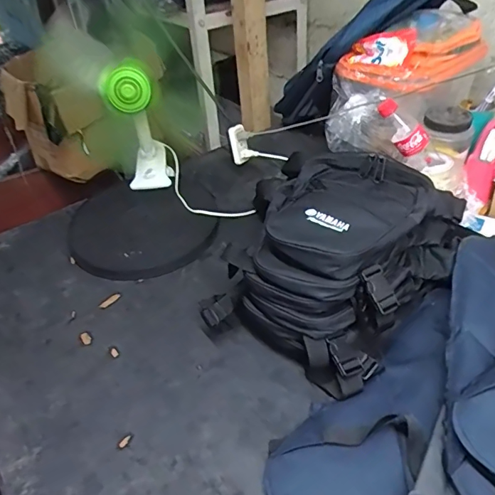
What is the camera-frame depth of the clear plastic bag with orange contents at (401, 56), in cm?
92.2
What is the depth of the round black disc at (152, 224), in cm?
87.0
